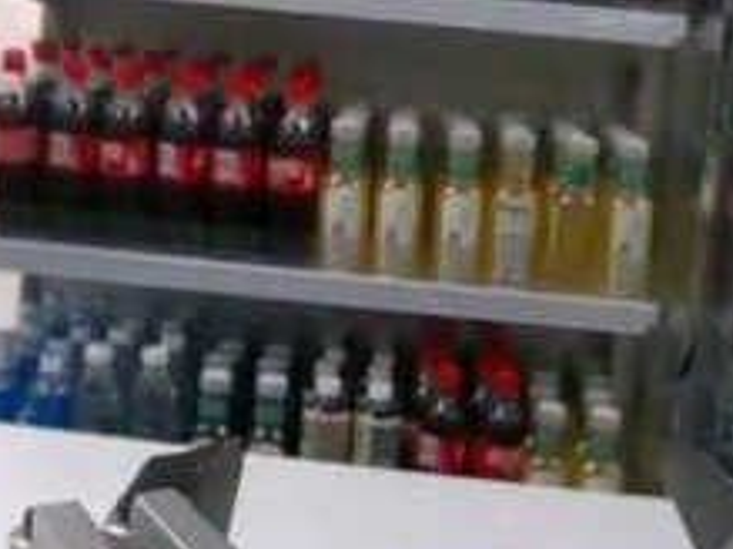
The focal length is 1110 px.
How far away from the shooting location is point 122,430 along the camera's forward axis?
4.770ft

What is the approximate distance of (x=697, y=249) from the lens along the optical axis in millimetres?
1282

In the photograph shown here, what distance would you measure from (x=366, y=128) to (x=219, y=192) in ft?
0.678

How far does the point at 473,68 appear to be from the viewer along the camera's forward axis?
1.650 m

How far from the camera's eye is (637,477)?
4.655ft

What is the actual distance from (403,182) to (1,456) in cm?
88.2

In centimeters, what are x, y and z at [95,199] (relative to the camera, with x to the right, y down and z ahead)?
(-34.7, -9.8, 141.7)

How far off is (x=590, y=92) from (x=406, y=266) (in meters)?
0.466

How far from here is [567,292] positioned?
138.8 cm

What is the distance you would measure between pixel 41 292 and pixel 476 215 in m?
0.736

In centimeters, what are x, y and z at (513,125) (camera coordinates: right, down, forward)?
(19.1, -19.4, 142.4)

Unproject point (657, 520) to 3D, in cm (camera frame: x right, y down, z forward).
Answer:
(14.7, 12.3, 56.4)

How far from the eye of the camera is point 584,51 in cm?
163.9

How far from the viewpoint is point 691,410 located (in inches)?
51.56

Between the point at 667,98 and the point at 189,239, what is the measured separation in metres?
0.656

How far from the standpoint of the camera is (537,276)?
141.1 cm

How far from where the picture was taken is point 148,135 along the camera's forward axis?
1394 millimetres
